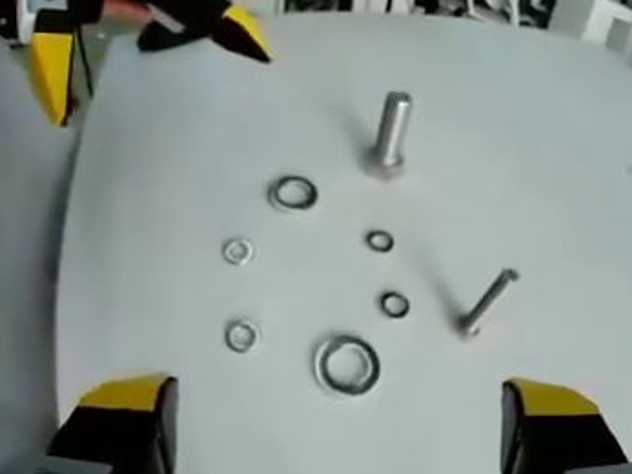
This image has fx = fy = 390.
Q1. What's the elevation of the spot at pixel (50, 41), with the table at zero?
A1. 14.1 centimeters

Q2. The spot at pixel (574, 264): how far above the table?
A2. 0.0 centimeters

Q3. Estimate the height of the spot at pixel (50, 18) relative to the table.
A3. 14.9 centimeters

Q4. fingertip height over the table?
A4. 5.9 centimeters

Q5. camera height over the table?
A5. 19.2 centimeters

